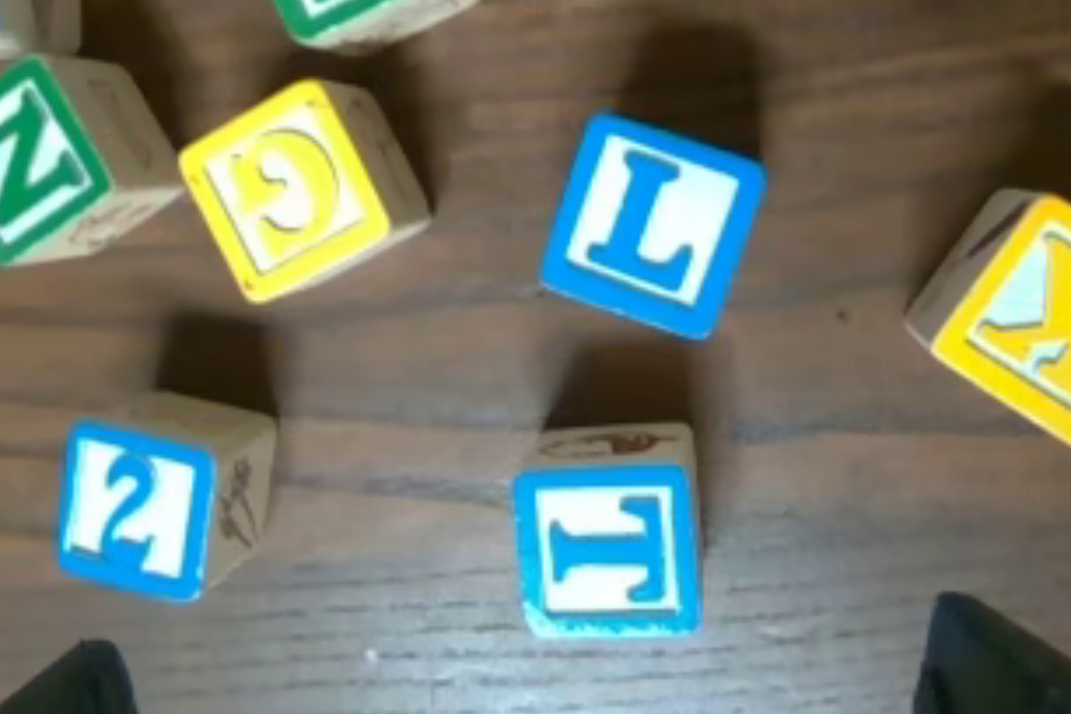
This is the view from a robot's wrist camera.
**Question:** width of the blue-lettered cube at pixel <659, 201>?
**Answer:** 0.030 m.

